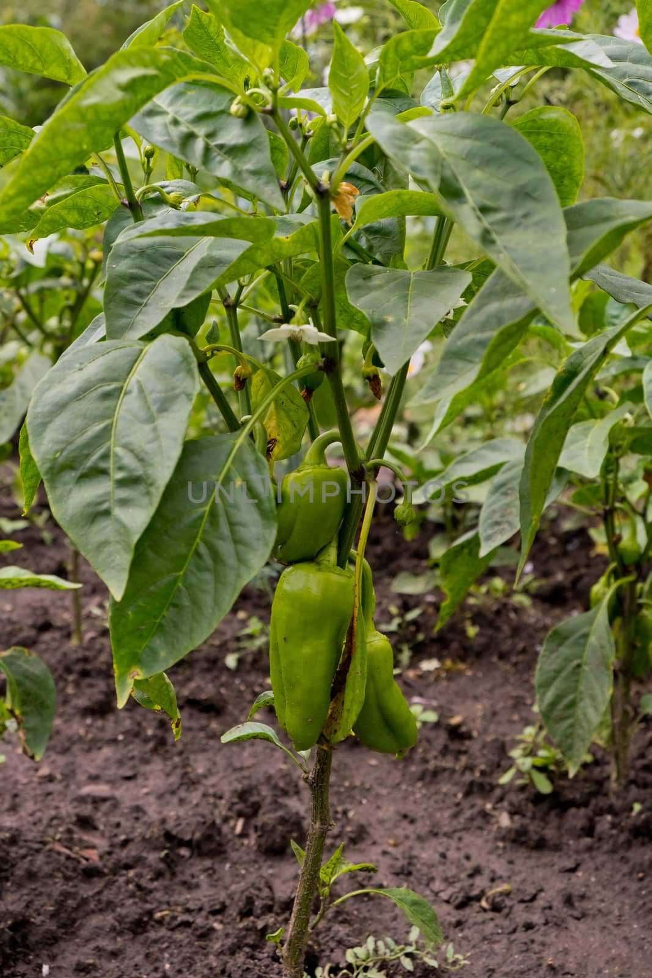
<question>Give me the range from the camera to the green leaf @ (x=194, y=555). (Unit: m) A rough figure will do. Just the number.</question>
<answer>0.58</answer>
<question>Kindly provide the distance between the green leaf @ (x=194, y=555) and the unripe small pepper @ (x=382, y=689). (Unit: m) A rough figure will do. Just the number.</question>
<answer>0.15</answer>
<question>What depth would a depth sensor at the camera report for the unripe small pepper @ (x=382, y=689), in m? A rough figure will do. Just the number.</question>
<answer>0.68</answer>
<question>I'd like to know how much farther point (x=291, y=62) is than point (x=59, y=386) from where the camera is. (Unit: m) A rough figure will do. Just the number.</question>
<answer>0.09</answer>
<question>How far is point (x=59, y=386) located from point (x=137, y=509), in m? A rough figure will do. Just the number.</question>
<answer>0.07</answer>
<question>depth of point (x=145, y=659)
(Unit: m) A rough figure will do. Just the number.</question>
<answer>0.57</answer>
<question>Estimate the true distance between point (x=145, y=659) and point (x=291, y=62). (Unit: m) A rough figure will do. Just the number.</question>
<answer>0.30</answer>
<question>Please tell me the depth of point (x=137, y=509) as seen from the camera. (Unit: m) A rough figure will do. Just the number.</question>
<answer>0.55</answer>
